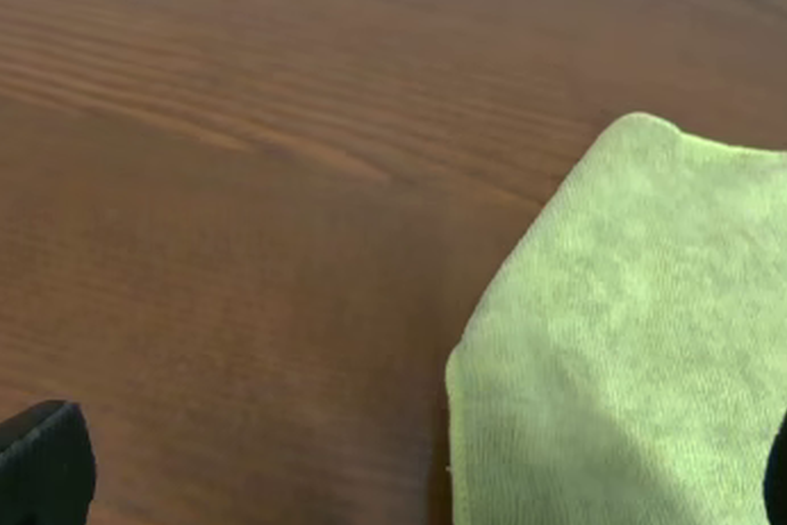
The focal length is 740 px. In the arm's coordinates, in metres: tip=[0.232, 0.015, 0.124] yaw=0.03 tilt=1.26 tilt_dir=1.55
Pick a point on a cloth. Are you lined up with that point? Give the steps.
Cloth: at (733, 282)
Going straight down, the gripper lands: below the picture
Gap right in the picture ≈ 0.151 m
Gap up in the picture ≈ 0.148 m
Picture right, in the arm's axes = (cos(yaw), sin(yaw)) = (cos(0.03), sin(0.03)) = (1.000, 0.030)
Picture up, in the arm's axes = (-sin(yaw), cos(yaw)) = (-0.030, 1.000)
Move = gap right · picture right + gap up · picture up = 0.151 · (1.000, 0.030) + 0.148 · (-0.030, 1.000) = (0.147, 0.153) m
New position = tip + move = (0.232, 0.015) + (0.147, 0.153) = (0.379, 0.168) m
Distance to move = √(0.147² + 0.153²) = 0.212 m
Lined up (within 0.02 m)? 0.212 ≥ 0.02, so no
